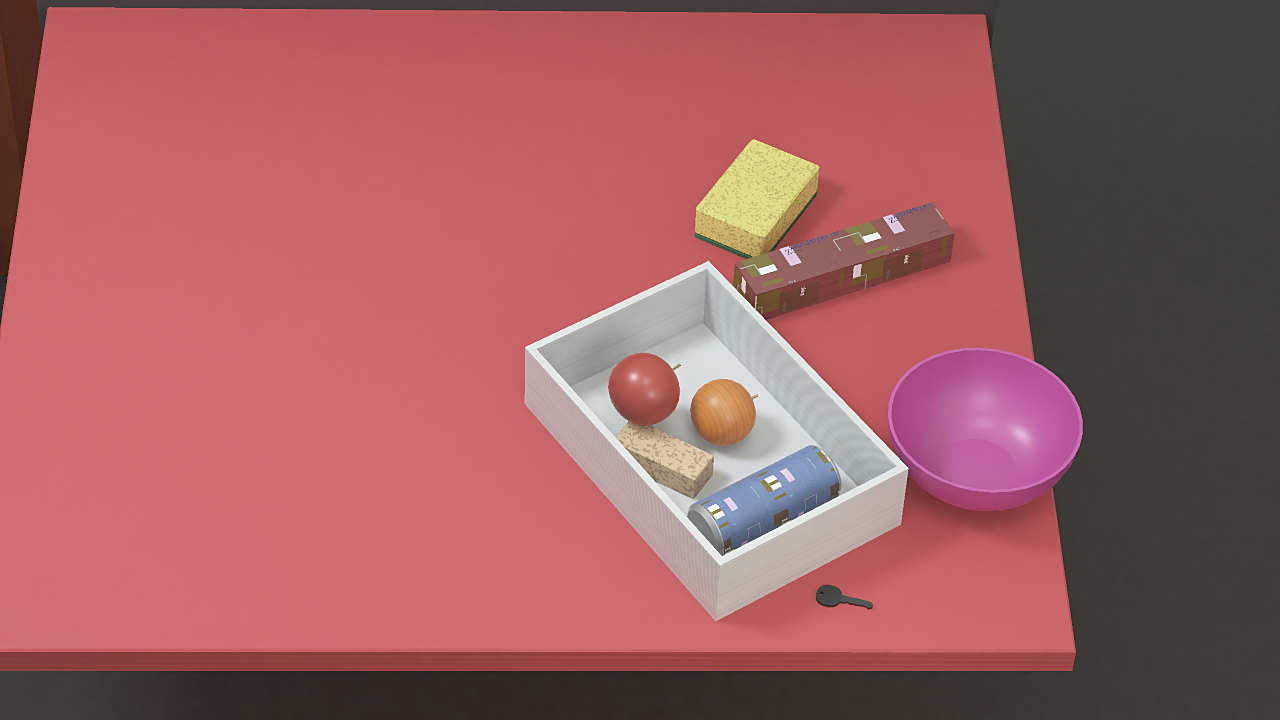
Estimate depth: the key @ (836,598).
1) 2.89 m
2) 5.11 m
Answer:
1
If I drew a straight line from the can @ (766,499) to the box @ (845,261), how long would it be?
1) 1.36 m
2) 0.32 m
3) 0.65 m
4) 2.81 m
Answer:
2
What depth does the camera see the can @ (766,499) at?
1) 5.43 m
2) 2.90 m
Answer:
2
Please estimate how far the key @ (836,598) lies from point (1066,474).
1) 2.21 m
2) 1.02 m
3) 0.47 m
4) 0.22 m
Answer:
2
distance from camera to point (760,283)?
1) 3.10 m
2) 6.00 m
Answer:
1
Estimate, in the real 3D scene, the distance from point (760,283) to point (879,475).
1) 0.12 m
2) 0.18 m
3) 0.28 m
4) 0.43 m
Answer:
3
